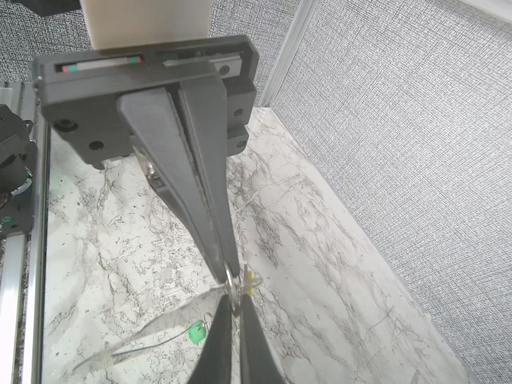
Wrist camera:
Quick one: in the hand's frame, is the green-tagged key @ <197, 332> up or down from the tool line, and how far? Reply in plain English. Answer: To bring the jaws onto the green-tagged key @ <197, 332> vertically in the wrist view, the gripper should travel 26.5 cm down.
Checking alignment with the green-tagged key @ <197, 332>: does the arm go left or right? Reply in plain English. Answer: The green-tagged key @ <197, 332> is positioned to the gripper's left.
